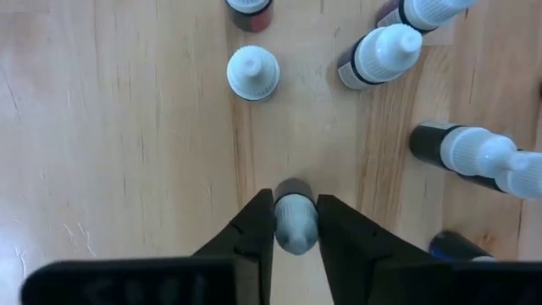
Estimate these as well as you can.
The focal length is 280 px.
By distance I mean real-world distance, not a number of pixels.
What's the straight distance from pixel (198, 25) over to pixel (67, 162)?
87 millimetres.

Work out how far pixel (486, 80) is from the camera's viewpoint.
125 millimetres.

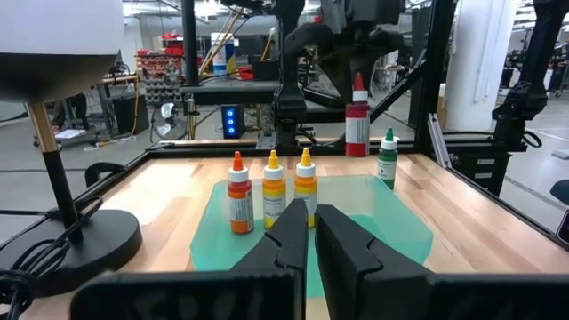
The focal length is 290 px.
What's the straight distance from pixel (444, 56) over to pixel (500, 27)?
3356 millimetres.

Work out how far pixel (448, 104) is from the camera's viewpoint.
3752 millimetres.

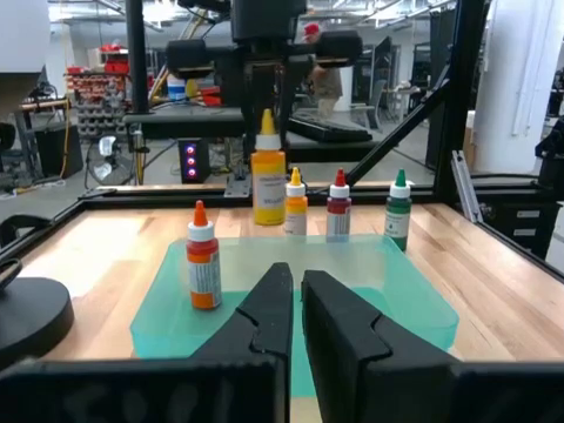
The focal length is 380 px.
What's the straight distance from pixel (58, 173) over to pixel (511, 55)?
4659 millimetres.

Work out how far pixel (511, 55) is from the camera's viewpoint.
3473 millimetres.

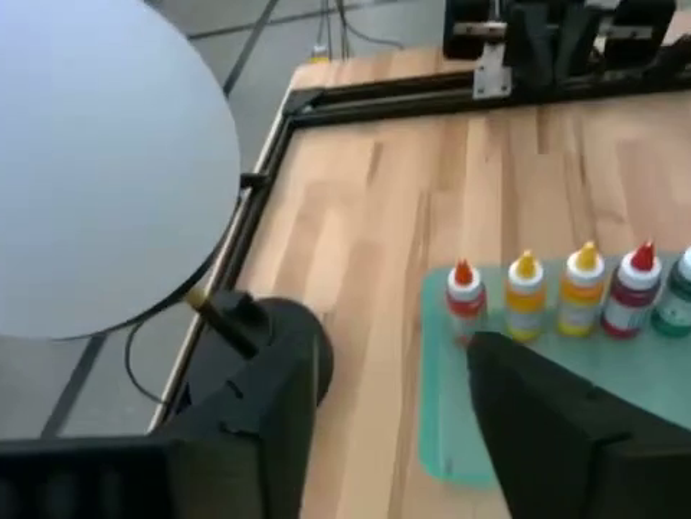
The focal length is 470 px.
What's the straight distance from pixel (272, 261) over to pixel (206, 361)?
151 millimetres.

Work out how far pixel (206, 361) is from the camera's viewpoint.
492 millimetres.

